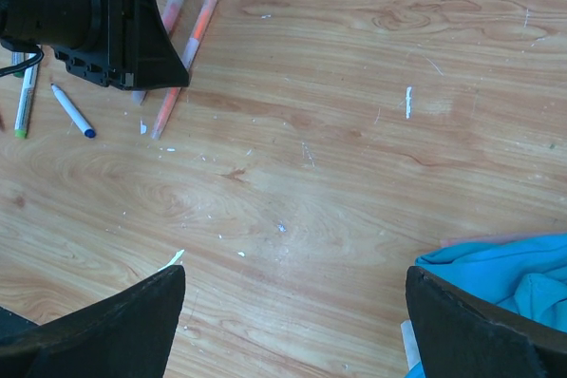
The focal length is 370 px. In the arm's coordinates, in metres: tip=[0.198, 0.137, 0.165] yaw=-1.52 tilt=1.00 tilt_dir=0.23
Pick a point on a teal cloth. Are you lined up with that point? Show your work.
Teal cloth: pixel (545, 279)
Spot straight below the gripper: (342, 270)
Gap right in the image ≈ 0.131 m
Gap up in the image ≈ -0.005 m
Image right, in the arm's axes = (cos(yaw), sin(yaw)) = (cos(-1.52), sin(-1.52)) = (0.051, -0.999)
Image up, in the arm's axes = (-sin(yaw), cos(yaw)) = (0.999, 0.051)
Move = gap right × image right + gap up × image up = 0.131 × (0.051, -0.999) + (-0.005) × (0.999, 0.051) = (0.002, -0.131) m
Target = tip + move = (0.198, 0.137) + (0.002, -0.131) = (0.200, 0.006) m
Distance to move = √(0.002² + (-0.131)²) = 0.131 m
Lined up (within 0.02 m)? 0.131 ≥ 0.02, so no
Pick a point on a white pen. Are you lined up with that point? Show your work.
White pen: pixel (68, 106)
Spot straight below the gripper: (342, 270)
Gap right in the image ≈ -0.288 m
Gap up in the image ≈ 0.171 m
Image right, in the arm's axes = (cos(yaw), sin(yaw)) = (cos(-1.52), sin(-1.52)) = (0.051, -0.999)
Image up, in the arm's axes = (-sin(yaw), cos(yaw)) = (0.999, 0.051)
Move = gap right × image right + gap up × image up = -0.288 × (0.051, -0.999) + 0.171 × (0.999, 0.051) = (0.156, 0.296) m
Target = tip + move = (0.198, 0.137) + (0.156, 0.296) = (0.354, 0.433) m
Distance to move = √(0.156² + 0.296²) = 0.335 m
Lined up (within 0.02 m)? 0.335 ≥ 0.02, so no
